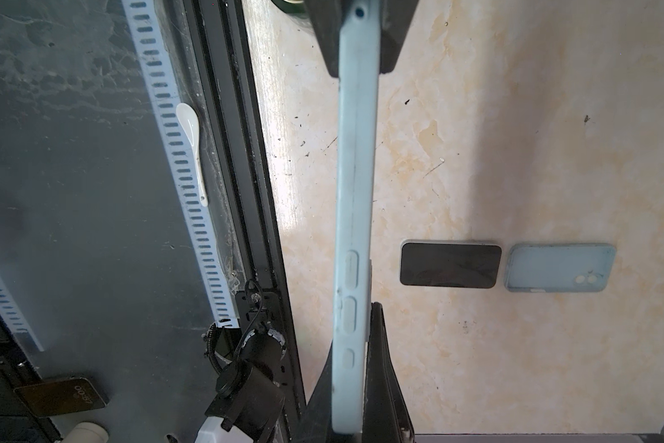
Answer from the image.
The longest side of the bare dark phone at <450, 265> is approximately 146 mm.
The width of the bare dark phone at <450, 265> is 68 mm.
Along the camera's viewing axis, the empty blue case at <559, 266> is 430 mm out.
